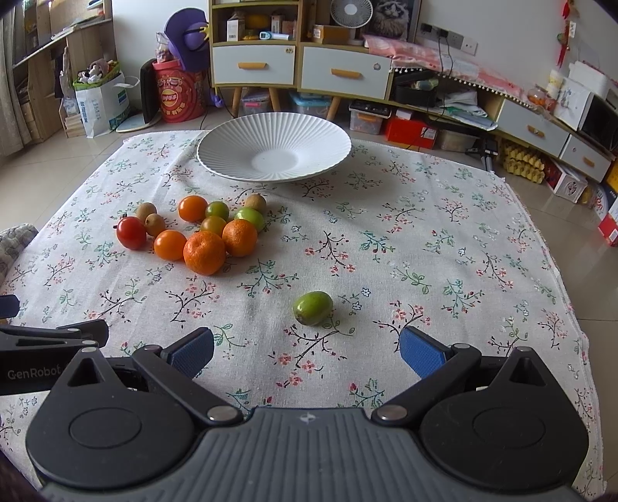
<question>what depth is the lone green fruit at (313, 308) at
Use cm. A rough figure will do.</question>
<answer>23 centimeters</answer>
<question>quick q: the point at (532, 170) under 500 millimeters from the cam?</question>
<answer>No</answer>
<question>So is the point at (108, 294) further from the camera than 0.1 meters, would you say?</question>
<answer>Yes</answer>
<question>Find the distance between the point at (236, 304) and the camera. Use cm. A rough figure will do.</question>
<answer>25 centimeters</answer>
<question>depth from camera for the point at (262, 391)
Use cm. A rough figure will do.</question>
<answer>20 centimeters</answer>
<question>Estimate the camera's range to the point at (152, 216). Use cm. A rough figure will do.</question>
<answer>28 centimeters</answer>
